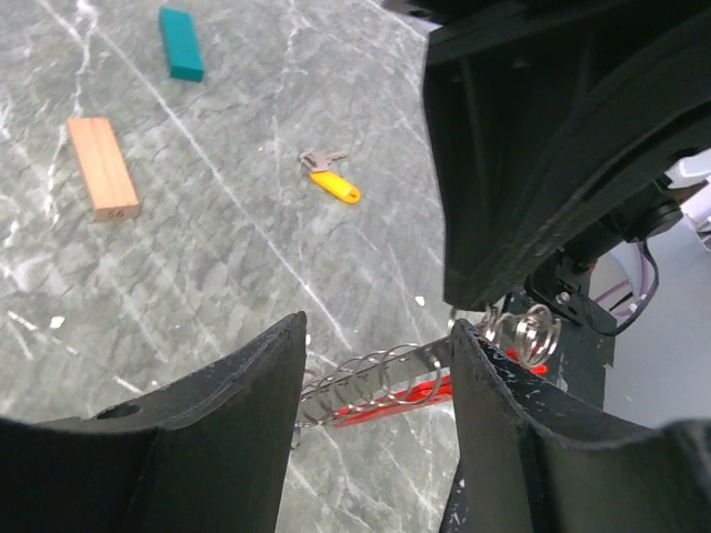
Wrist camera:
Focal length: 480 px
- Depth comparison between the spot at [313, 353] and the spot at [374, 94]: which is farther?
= spot at [374, 94]
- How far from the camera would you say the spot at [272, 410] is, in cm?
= 11.3
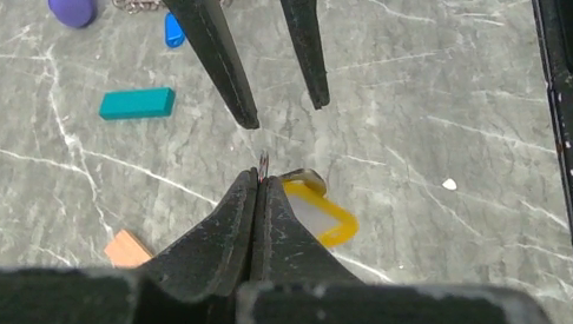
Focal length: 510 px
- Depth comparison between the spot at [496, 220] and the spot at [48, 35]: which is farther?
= spot at [48, 35]
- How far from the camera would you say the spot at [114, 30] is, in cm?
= 56.0
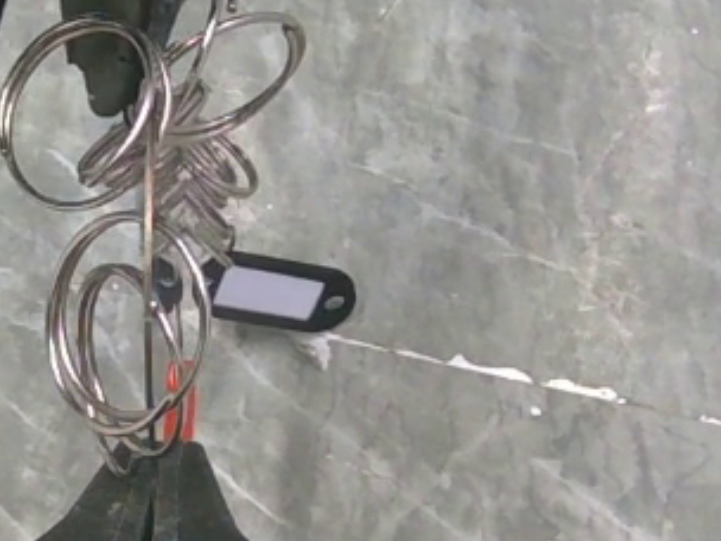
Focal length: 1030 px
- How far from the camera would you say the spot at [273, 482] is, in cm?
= 29.6
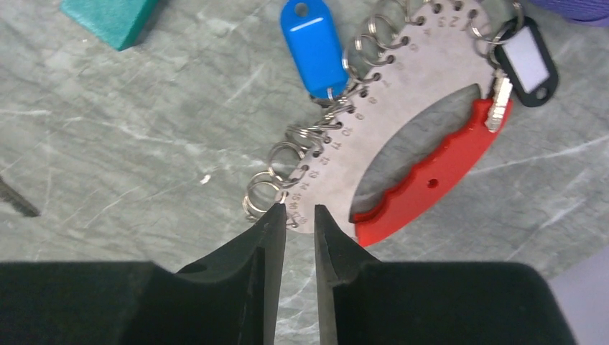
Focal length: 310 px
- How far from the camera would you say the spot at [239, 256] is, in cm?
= 8.2
